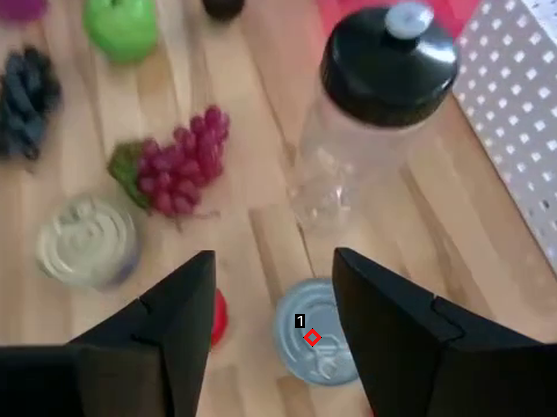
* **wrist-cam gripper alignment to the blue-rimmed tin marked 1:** Right by 4 centimeters and down by 15 centimeters.
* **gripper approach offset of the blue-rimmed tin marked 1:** 15 centimeters.
